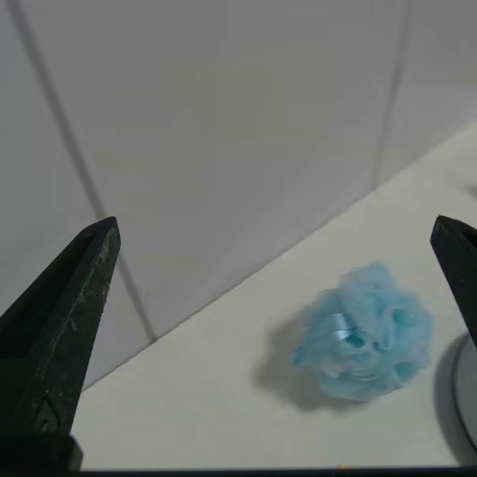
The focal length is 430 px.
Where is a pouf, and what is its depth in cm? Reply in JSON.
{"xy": [364, 333], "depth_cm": 39.1}
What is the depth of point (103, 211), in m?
0.374
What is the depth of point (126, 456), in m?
0.436
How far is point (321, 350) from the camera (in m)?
0.408
